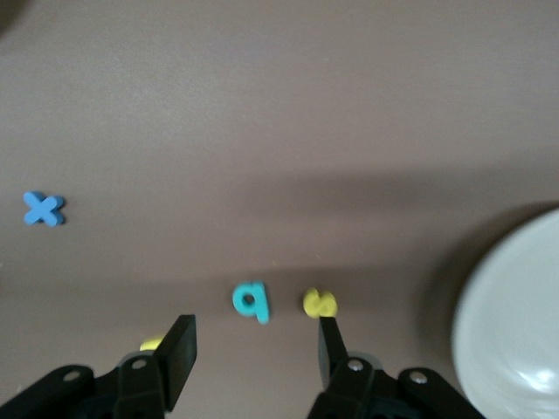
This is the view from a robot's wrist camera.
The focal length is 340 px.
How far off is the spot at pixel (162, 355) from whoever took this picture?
12.2 centimetres.
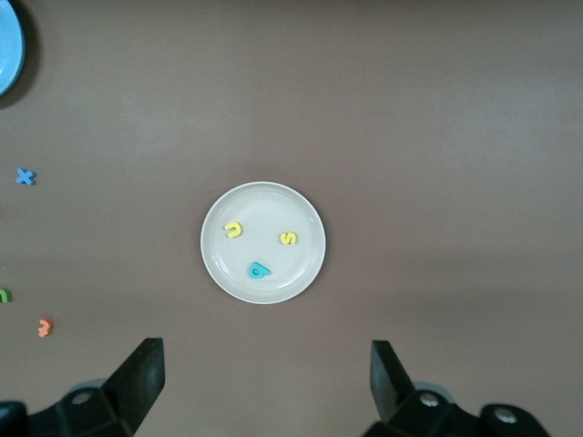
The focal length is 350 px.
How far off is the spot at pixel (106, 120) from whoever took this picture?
56.6 centimetres.
